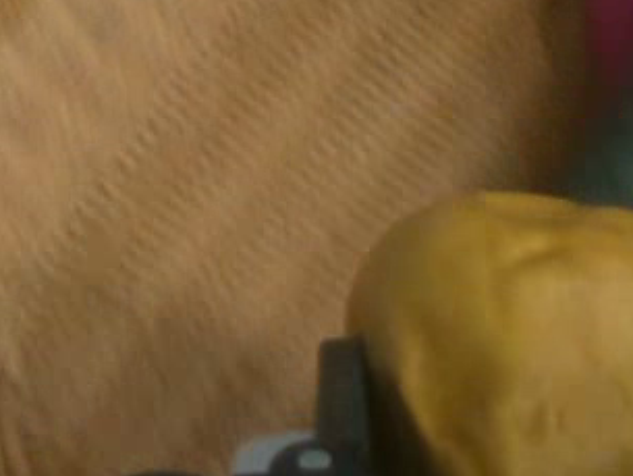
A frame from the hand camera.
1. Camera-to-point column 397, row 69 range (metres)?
around 0.429 m
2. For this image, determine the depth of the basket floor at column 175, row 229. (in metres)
around 0.417 m
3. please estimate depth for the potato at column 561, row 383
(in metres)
around 0.155 m
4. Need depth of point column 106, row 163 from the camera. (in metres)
around 0.417 m
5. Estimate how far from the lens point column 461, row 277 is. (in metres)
around 0.166 m
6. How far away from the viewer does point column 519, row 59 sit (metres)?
around 0.427 m
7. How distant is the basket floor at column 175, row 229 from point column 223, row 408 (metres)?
around 0.061 m
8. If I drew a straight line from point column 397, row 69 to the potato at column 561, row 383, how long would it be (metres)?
around 0.284 m
